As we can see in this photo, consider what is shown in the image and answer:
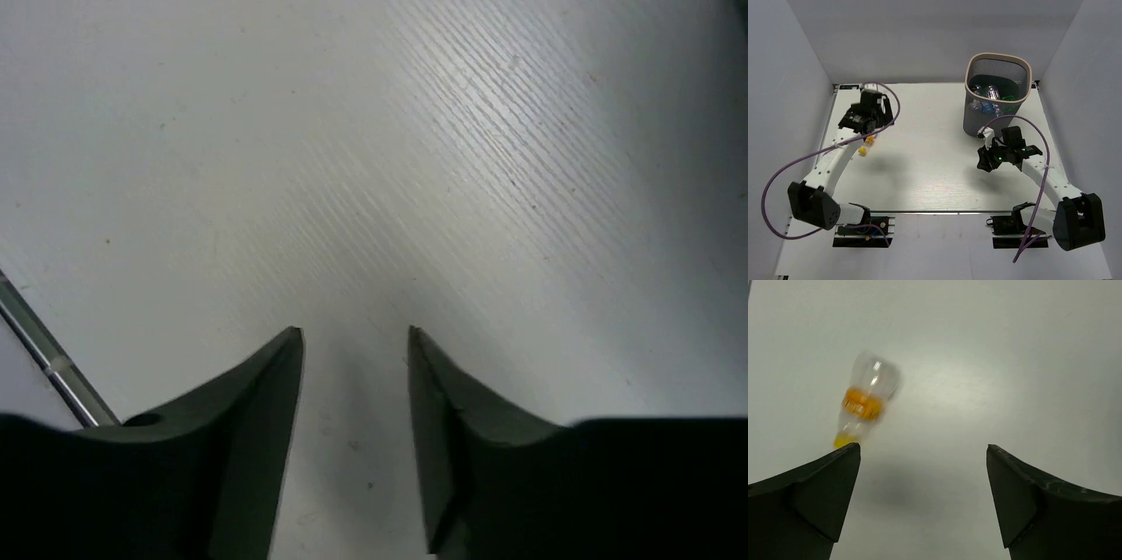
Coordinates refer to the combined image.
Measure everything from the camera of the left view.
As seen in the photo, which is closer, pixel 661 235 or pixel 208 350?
pixel 661 235

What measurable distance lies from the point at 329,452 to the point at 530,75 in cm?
20.2

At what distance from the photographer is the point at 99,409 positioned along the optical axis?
26.1 centimetres

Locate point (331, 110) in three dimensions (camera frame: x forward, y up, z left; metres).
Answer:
(0.211, 0.082, 0.020)

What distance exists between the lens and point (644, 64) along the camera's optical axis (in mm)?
184

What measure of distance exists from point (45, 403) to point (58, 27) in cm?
20.7

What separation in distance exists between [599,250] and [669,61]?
7.9cm

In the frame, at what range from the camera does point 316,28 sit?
0.21 meters

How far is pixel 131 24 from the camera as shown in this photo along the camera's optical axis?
8.86 inches

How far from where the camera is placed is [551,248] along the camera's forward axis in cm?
20.1

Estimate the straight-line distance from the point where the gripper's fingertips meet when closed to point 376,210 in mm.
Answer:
83

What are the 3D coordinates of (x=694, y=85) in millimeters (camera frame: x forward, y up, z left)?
(181, 81, -128)

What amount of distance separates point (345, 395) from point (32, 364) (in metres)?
0.19

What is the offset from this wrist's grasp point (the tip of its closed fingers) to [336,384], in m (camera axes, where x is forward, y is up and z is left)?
(0.081, -0.033, 0.013)

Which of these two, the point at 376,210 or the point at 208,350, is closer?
the point at 376,210

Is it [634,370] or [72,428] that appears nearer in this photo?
[634,370]

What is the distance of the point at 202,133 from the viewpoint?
0.740ft

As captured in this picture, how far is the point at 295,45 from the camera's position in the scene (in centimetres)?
21.1

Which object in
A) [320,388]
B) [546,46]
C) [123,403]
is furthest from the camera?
[123,403]

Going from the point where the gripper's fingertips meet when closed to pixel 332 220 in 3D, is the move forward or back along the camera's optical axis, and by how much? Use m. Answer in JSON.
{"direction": "forward", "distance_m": 0.069}

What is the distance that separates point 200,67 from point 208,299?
0.377 feet

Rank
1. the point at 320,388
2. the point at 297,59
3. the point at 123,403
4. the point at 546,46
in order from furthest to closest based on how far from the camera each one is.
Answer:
1. the point at 123,403
2. the point at 320,388
3. the point at 297,59
4. the point at 546,46

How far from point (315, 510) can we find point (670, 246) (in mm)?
214

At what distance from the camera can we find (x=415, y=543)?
23.4 centimetres

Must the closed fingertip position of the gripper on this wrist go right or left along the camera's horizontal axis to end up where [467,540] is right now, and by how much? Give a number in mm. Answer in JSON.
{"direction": "right", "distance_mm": 20}

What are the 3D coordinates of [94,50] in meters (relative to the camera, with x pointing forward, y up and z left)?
(0.231, 0.121, 0.143)

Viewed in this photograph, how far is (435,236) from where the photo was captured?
210 mm
